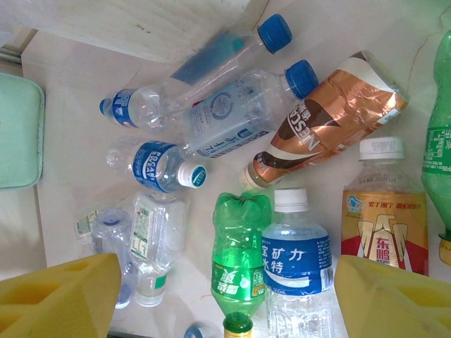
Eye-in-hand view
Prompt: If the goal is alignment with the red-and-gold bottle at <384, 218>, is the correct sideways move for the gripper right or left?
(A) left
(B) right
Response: B

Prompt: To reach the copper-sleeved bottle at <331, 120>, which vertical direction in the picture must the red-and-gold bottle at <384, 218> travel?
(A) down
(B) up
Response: B

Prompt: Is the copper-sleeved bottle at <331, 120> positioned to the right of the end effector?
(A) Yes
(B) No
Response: A

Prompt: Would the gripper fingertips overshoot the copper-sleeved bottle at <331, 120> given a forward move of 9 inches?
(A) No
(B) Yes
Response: B

